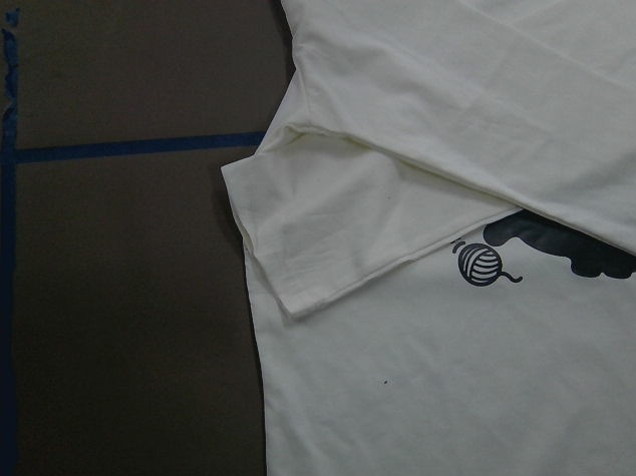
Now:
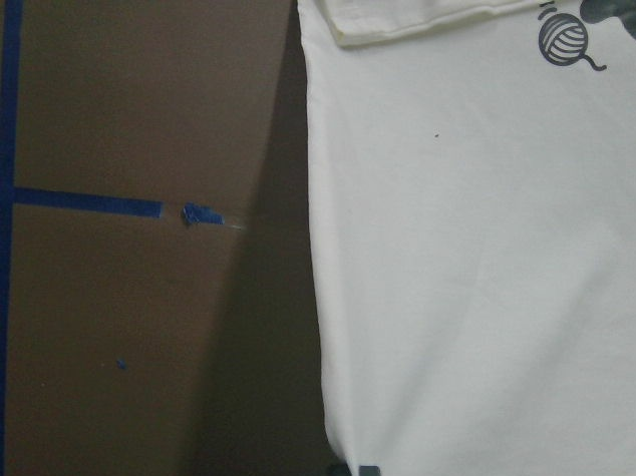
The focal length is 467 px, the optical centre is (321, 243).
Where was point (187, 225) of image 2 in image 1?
out of view
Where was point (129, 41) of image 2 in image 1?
out of view
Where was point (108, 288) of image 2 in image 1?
out of view
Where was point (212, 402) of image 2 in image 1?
out of view
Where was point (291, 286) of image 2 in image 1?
out of view
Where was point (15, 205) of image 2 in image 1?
out of view
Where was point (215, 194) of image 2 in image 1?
out of view
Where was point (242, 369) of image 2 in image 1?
out of view
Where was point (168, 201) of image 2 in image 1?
out of view
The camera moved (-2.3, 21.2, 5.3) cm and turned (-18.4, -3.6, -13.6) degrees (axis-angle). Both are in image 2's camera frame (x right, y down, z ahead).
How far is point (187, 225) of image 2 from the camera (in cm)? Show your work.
Match in image 1: out of view, so can't triangulate
Depth by eye ≈ 27.7 cm
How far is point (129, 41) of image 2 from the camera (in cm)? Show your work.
Match in image 1: out of view, so can't triangulate
Depth by eye ≈ 26.8 cm
